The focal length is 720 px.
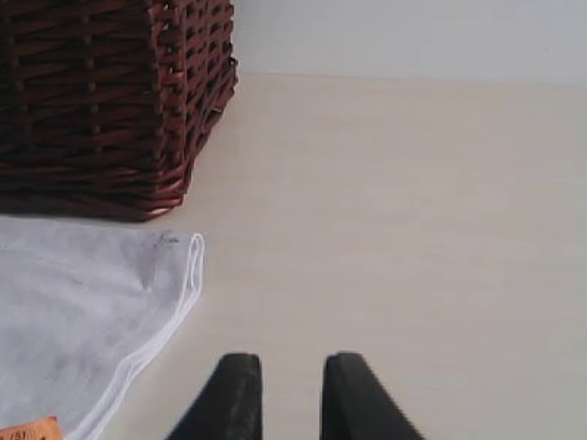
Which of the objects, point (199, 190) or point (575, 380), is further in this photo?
point (199, 190)

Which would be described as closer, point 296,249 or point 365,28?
point 296,249

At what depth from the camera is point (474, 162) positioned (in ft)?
1.76

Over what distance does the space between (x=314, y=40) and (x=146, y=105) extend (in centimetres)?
25.9

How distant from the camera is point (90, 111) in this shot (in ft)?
1.44

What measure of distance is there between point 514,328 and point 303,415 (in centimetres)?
12.7

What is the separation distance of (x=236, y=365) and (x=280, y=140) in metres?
0.46

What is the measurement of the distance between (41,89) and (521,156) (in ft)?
1.11

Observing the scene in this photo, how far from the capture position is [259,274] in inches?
16.80

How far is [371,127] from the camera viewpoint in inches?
22.92

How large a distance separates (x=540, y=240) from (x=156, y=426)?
0.26m

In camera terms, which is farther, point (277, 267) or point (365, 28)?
point (365, 28)

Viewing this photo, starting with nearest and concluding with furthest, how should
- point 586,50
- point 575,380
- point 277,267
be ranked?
point 575,380
point 277,267
point 586,50

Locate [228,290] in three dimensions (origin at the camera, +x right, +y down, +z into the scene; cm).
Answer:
(-3.7, 4.0, 41.4)

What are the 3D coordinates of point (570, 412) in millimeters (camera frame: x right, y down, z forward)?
(129, 90, 343)

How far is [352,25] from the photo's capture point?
0.64 m

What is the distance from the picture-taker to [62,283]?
0.41m

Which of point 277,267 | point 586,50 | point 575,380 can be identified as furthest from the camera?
point 586,50

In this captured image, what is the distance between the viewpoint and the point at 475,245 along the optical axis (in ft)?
1.48

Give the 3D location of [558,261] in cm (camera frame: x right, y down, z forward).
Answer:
(15.8, 2.5, 43.7)

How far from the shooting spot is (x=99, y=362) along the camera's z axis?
0.37 metres

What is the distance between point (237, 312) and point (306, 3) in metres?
0.34

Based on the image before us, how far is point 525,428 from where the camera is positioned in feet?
1.10
